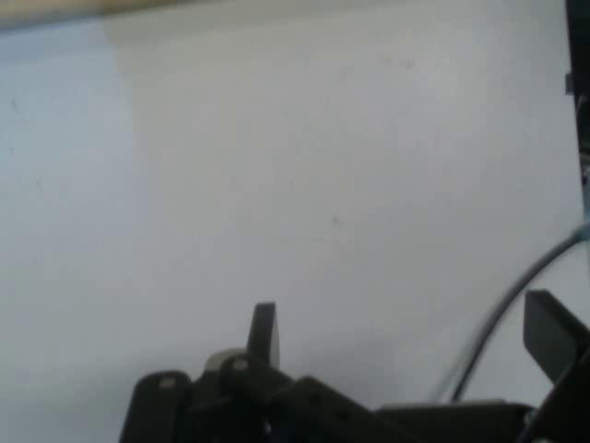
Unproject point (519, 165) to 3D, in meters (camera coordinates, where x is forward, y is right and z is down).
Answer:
(0.324, 0.129, -0.032)

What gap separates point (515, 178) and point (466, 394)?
0.129m

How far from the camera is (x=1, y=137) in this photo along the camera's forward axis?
327 mm

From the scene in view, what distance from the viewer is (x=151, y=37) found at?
325 millimetres

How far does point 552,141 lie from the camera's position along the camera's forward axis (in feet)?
1.062

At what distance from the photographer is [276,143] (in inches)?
12.82

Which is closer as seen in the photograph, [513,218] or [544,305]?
[544,305]

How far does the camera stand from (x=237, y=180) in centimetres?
32.6

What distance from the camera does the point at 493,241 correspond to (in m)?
0.325

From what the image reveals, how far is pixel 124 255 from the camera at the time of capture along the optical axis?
32.8 centimetres

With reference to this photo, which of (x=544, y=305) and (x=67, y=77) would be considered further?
(x=67, y=77)

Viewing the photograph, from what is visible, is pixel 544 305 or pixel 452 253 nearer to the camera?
pixel 544 305

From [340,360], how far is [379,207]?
93 mm

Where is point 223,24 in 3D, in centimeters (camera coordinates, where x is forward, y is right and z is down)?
(32.4, -4.2, -11.4)

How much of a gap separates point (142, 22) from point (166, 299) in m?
0.161

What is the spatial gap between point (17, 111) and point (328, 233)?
0.194m

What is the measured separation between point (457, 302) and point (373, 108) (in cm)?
12.3

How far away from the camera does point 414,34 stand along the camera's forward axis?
0.323 metres

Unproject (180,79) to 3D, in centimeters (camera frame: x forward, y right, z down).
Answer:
(32.5, -6.7, -8.2)

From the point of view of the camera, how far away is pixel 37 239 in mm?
328

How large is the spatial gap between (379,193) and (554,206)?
0.330 ft
